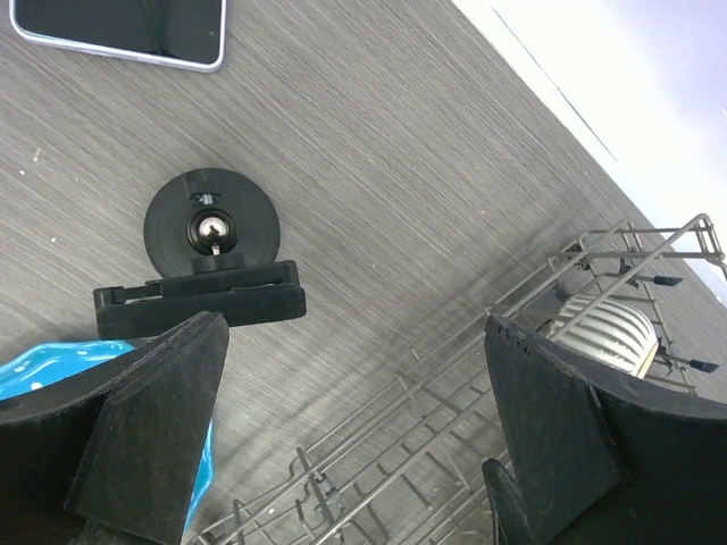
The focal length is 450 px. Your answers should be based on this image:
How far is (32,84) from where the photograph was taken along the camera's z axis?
1.126ft

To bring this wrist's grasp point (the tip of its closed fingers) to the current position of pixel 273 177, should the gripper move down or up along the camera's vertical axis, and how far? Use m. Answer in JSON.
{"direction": "up", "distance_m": 0.107}

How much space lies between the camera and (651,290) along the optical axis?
0.558 m

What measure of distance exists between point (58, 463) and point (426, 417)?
0.419m

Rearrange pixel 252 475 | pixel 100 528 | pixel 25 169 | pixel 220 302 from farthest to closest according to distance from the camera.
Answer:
pixel 252 475 > pixel 25 169 > pixel 220 302 > pixel 100 528

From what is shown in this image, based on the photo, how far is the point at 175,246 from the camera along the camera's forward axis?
1.208ft

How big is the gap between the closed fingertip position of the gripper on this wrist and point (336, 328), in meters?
0.284

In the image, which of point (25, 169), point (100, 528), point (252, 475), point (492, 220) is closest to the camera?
point (100, 528)

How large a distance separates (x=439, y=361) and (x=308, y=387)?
13.9 centimetres

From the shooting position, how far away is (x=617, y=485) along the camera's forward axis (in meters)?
0.074

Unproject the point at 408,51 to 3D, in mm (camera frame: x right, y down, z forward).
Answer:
(43, -222, 440)

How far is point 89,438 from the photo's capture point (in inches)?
2.90

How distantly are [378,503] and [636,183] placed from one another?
1.575 feet

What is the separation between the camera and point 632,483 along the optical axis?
0.071m

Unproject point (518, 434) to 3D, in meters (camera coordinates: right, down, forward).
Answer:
(0.041, 0.043, 0.119)

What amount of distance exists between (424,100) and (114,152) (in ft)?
0.948

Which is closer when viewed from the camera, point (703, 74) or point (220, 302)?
point (220, 302)

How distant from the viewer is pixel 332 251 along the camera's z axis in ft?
1.396

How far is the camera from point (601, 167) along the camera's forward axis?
20.55 inches

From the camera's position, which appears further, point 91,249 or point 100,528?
point 91,249

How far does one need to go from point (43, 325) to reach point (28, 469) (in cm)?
36.1

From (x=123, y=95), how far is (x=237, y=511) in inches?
14.01

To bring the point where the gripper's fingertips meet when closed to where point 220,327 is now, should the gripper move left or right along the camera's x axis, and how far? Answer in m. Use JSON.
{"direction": "left", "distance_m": 0.043}

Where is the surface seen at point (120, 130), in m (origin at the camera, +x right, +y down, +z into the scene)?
(-0.201, -0.120, 0.364)

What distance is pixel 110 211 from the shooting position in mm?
364

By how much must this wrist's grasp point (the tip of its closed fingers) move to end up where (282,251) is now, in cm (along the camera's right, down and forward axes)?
(-7.2, -4.0, 26.1)
